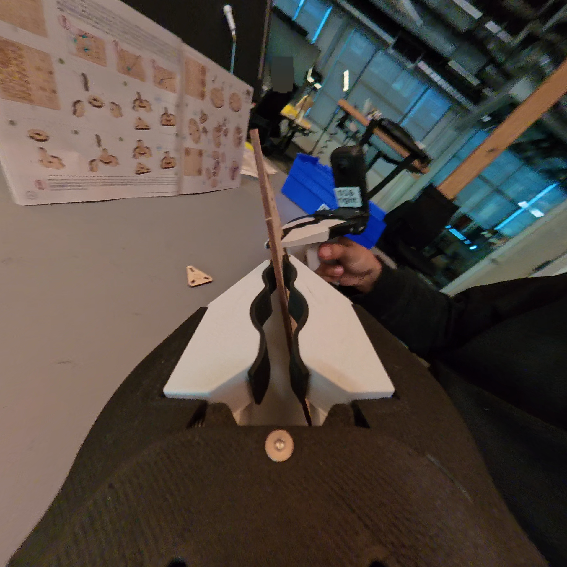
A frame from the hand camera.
[request] what is distance of the open instruction booklet at column 122, row 107 to the camera
[A] 0.06 m
[B] 0.10 m
[C] 0.24 m
[D] 0.15 m
[reply] [C]
[request] distance camera the spot at column 375, row 28
[A] 4.62 m
[B] 3.10 m
[C] 2.08 m
[reply] [A]
[request] Find which of the spot at column 478, row 74 and the spot at column 461, row 182 lies farther from the camera.
[A] the spot at column 461, row 182
[B] the spot at column 478, row 74
[reply] [B]
[request] Where along the depth axis is the spot at column 354, row 21, counting from the camera?
[A] 3.06 m
[B] 7.82 m
[C] 12.48 m
[D] 4.89 m
[reply] [D]
